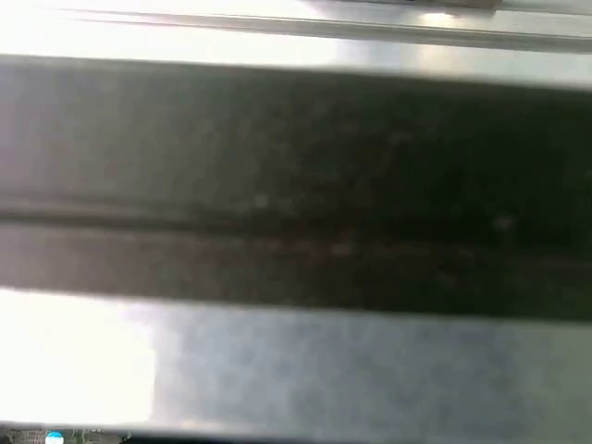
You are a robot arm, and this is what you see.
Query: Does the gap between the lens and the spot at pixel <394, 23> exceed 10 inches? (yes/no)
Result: no
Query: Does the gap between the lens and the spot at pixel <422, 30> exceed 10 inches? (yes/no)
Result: no
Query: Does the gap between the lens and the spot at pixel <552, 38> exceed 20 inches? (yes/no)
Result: no
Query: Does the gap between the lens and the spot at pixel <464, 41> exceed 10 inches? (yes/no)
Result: no
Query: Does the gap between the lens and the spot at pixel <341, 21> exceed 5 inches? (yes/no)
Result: yes
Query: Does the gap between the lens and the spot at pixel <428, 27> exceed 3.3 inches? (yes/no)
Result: yes
